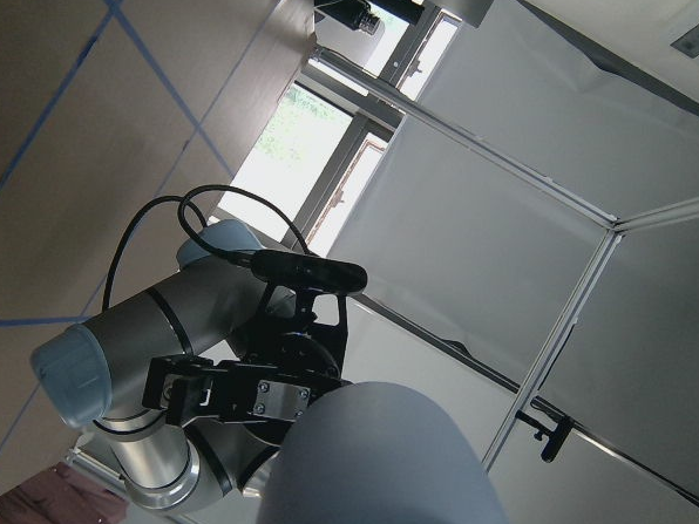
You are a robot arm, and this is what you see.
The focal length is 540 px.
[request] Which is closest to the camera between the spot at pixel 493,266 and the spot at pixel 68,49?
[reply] The spot at pixel 68,49
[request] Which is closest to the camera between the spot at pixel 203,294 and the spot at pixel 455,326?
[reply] The spot at pixel 203,294
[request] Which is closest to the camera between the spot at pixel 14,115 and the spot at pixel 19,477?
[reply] The spot at pixel 14,115
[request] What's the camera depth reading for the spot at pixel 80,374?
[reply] Approx. 0.417 m
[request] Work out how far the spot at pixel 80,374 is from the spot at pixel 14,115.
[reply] Approx. 0.288 m
